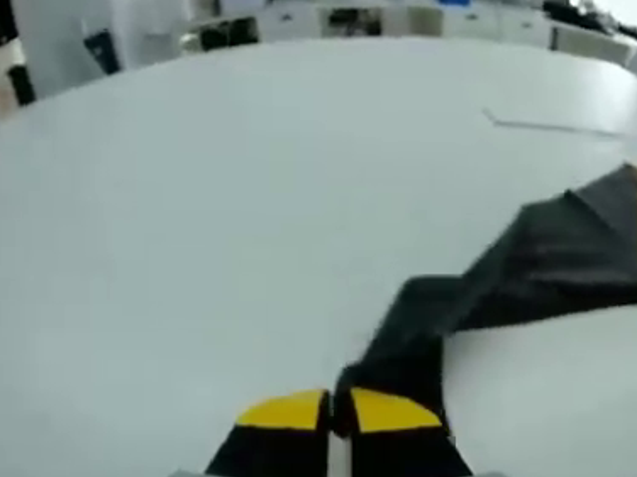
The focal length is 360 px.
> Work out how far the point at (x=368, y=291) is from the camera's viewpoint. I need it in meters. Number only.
0.229
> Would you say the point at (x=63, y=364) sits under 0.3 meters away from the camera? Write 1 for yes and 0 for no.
1
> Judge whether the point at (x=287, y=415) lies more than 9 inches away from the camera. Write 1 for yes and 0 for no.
0
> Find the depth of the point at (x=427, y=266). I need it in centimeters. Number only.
24.0
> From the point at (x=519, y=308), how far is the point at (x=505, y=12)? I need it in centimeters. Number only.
242.0
